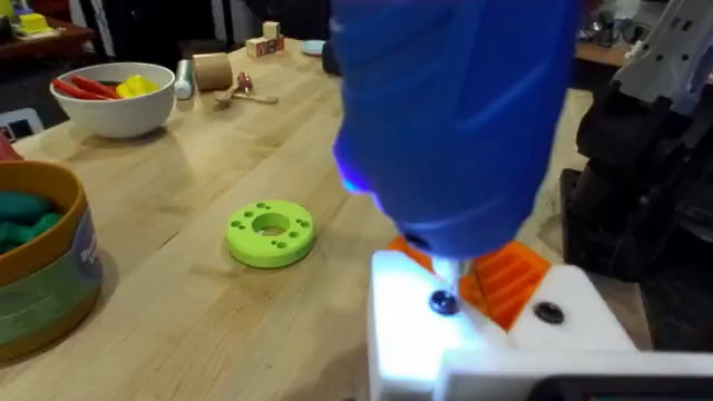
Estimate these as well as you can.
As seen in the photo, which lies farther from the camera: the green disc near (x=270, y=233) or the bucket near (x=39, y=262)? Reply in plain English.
Measured from the camera, the farther of the green disc near (x=270, y=233) and the bucket near (x=39, y=262) is the green disc.
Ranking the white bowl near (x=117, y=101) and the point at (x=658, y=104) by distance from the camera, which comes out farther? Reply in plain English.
Checking the white bowl near (x=117, y=101) against the point at (x=658, y=104), the farther from the camera turns out to be the white bowl near (x=117, y=101).
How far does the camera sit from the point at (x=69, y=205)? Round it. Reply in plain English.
In camera coordinates, the point at (x=69, y=205) has a depth of 35 cm.
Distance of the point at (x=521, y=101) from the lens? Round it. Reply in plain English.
From the viewpoint of this photo, the point at (x=521, y=101) is 9 cm away.
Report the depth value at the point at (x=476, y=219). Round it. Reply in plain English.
The depth at the point at (x=476, y=219) is 11 cm.
